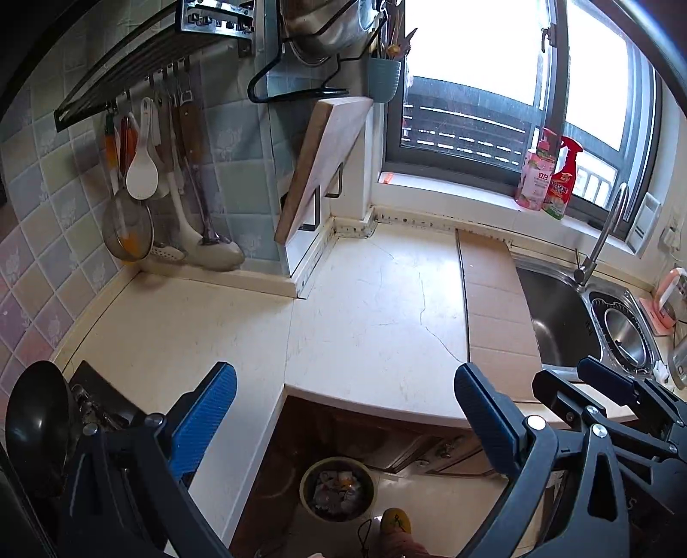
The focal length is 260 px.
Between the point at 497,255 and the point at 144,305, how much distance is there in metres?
0.894

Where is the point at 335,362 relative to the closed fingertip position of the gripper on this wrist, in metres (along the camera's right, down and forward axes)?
(-0.009, 0.079, 0.280)

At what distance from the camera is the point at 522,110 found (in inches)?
20.71

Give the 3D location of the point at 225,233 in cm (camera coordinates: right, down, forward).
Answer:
(-21.6, -10.7, 45.4)

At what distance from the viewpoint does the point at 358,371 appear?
1.304ft

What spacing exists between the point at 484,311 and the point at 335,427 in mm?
399

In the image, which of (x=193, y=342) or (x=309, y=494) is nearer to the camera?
(x=193, y=342)

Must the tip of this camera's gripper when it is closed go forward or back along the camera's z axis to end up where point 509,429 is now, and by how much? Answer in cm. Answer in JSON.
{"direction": "back", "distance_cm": 6.6}

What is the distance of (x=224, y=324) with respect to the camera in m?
0.465

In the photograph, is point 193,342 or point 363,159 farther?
point 363,159

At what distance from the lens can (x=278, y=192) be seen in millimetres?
384

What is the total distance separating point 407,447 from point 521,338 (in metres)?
0.341

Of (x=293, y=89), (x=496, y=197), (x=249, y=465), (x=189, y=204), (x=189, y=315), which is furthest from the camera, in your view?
(x=496, y=197)

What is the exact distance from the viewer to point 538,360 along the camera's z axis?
37.8 cm

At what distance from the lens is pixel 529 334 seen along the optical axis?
42.5 centimetres

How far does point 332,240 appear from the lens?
66.4 centimetres

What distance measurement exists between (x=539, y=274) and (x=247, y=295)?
2.513 feet

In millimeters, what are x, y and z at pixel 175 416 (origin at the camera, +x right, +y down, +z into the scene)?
(-56, 43, 70)

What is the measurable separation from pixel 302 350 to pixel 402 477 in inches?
31.39

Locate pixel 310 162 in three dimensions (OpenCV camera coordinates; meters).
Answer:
(-0.037, -0.156, 0.295)

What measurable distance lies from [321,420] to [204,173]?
0.531 m

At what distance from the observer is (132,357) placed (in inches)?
15.61

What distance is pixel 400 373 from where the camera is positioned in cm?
39.3

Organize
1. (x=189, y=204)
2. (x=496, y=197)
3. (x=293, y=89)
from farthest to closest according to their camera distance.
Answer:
(x=496, y=197)
(x=189, y=204)
(x=293, y=89)

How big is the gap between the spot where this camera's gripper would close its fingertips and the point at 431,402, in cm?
29.3

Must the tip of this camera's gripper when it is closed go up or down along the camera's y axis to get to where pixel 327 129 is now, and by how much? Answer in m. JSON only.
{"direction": "up", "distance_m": 0.225}

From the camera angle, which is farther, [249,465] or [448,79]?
[448,79]
